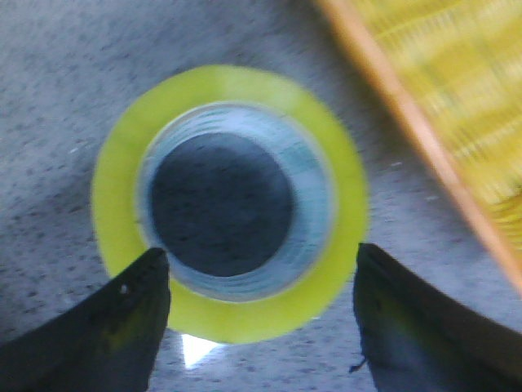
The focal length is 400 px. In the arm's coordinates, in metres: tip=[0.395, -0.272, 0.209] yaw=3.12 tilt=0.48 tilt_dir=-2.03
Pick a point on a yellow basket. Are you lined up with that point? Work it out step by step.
Yellow basket: at (471, 126)
Going straight down, the gripper lands at: (219, 257)
Gap right in the image ~ 0.137 m
Gap up in the image ~ 0.073 m
Image right, in the arm's axes = (cos(yaw), sin(yaw)) = (cos(3.12), sin(3.12)) = (-1.000, 0.022)
Image up, in the arm's axes = (-sin(yaw), cos(yaw)) = (-0.022, -1.000)
Move = gap right * image right + gap up * image up = 0.137 * (-1.000, 0.022) + 0.073 * (-0.022, -1.000) = (-0.139, -0.070) m
Target = tip + move = (0.395, -0.272) + (-0.139, -0.070) = (0.256, -0.342) m
Length of the move = sqrt((-0.139)**2 + (-0.070)**2) = 0.156 m
Lined up (within 0.02 m)? 0.156 >= 0.02, so no
